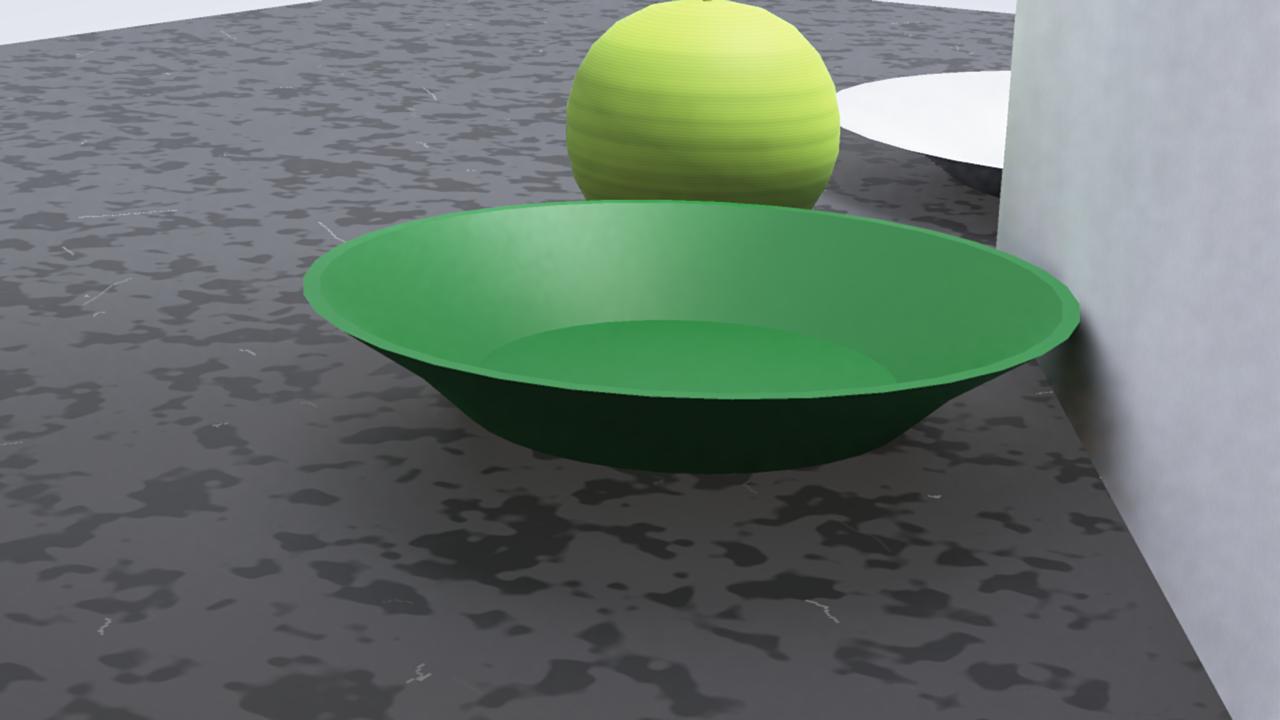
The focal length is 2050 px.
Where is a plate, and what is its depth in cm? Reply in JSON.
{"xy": [690, 326], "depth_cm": 41.7}
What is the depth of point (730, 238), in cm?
43.6
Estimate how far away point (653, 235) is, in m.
0.44
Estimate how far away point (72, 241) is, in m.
0.49
